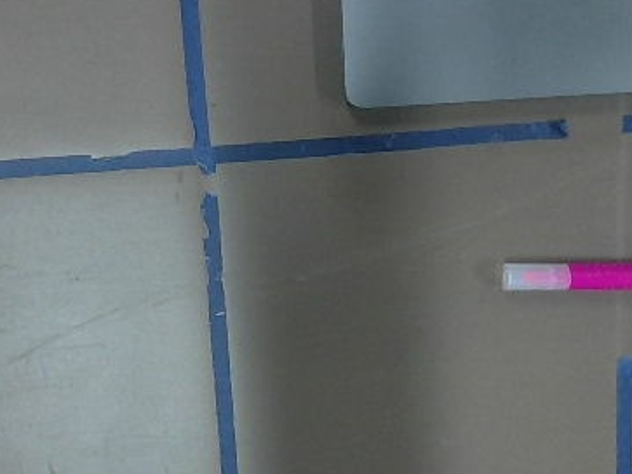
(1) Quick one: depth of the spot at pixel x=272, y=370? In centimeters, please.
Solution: It's roughly 47 cm from the lens.
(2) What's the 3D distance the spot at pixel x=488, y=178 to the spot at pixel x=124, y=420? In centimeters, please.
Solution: Estimated: 25 cm.
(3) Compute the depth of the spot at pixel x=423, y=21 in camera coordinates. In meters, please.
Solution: 0.44 m from the camera.
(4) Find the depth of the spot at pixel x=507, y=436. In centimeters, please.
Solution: Roughly 49 cm.
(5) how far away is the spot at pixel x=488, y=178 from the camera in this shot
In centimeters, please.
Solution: I'd say 47 cm.
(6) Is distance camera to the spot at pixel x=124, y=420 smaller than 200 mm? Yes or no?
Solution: no
